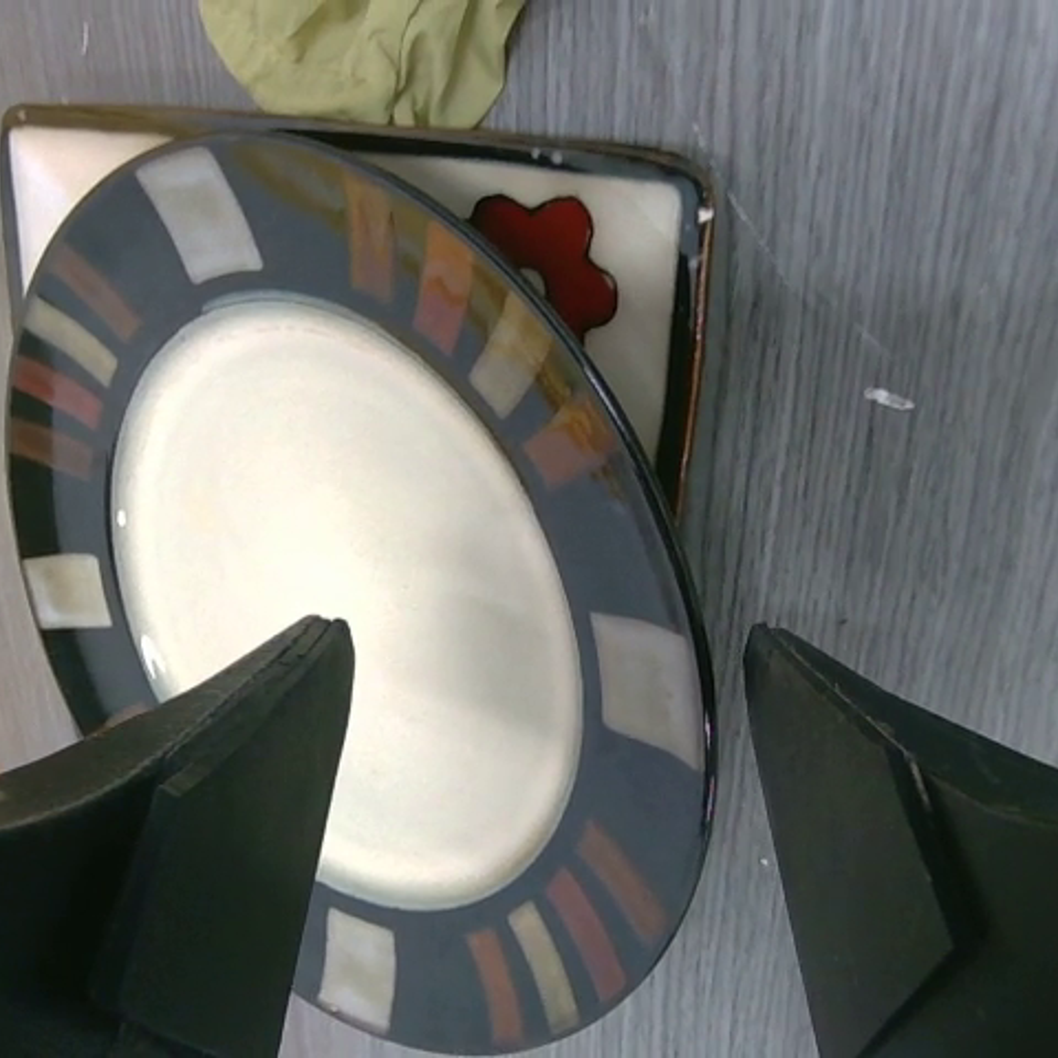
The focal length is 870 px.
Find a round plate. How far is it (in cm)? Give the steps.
Pixel: (292, 397)
Edge pixels: (71, 219), (665, 946)
Apparent size = √((665 − 71)² + (946 − 219)²) = 939 px
Physical size ≈ 21.2 cm
Distance from the camera = focal length × physical size ÷ apparent size = 870 × 21.2 ÷ 939 = 19.6 cm
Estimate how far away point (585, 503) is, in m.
0.16
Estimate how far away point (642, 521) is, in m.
0.15
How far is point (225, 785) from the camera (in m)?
0.09
